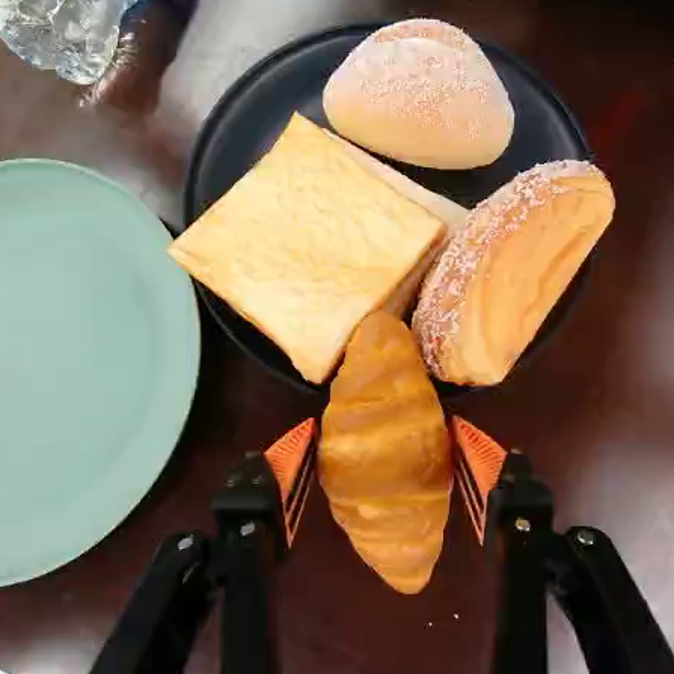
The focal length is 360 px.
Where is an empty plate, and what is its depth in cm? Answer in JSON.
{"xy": [29, 376], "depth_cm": 22.1}
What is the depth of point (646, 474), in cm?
21.3
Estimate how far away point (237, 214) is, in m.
0.198
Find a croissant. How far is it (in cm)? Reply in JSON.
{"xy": [386, 481], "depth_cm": 15.6}
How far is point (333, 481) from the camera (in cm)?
15.8
